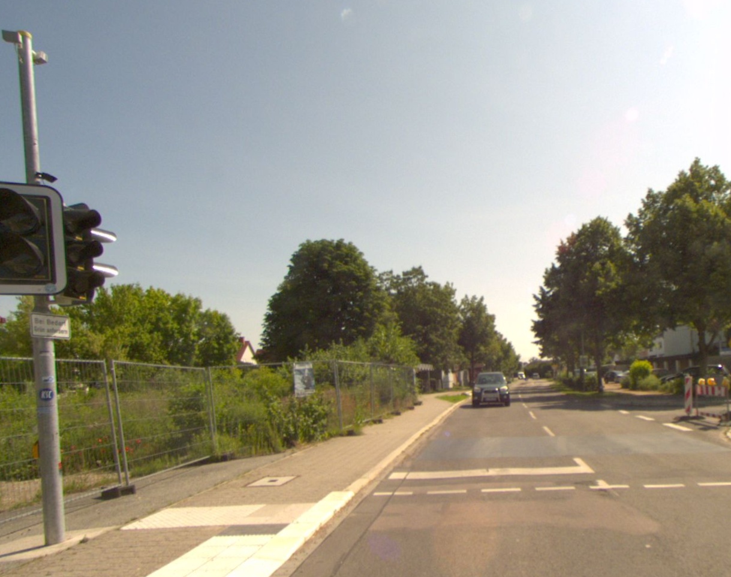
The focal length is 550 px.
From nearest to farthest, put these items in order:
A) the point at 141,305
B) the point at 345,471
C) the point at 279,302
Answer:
the point at 345,471 → the point at 279,302 → the point at 141,305

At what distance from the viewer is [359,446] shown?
12.7 m

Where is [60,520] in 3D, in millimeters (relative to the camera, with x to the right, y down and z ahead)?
(-4030, 3179, 7980)

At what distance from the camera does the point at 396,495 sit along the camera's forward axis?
7.38 metres

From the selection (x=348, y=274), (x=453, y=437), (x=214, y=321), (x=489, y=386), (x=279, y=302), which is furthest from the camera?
(x=214, y=321)

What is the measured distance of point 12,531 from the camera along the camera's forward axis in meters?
7.66

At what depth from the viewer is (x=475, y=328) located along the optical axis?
6335 centimetres

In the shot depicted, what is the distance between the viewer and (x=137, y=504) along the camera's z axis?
833 centimetres

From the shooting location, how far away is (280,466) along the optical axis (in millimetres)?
10394

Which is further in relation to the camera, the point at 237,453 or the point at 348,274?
the point at 348,274

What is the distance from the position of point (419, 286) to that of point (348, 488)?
52336 mm

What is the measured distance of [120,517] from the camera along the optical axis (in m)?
7.41

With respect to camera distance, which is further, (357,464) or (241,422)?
(241,422)

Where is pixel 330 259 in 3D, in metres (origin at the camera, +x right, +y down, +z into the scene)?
(-2.59, -2.40, 51.12)

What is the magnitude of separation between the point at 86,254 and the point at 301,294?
147ft

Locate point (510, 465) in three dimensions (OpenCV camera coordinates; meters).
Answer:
(2.55, 3.06, 8.96)

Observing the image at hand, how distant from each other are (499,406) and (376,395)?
915 centimetres

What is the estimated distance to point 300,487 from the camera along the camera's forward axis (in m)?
8.27

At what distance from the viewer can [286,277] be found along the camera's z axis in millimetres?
54907

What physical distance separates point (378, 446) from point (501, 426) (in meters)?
5.00

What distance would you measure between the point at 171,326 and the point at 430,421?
4951cm

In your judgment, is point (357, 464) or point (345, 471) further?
point (357, 464)

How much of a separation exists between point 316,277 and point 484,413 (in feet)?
105
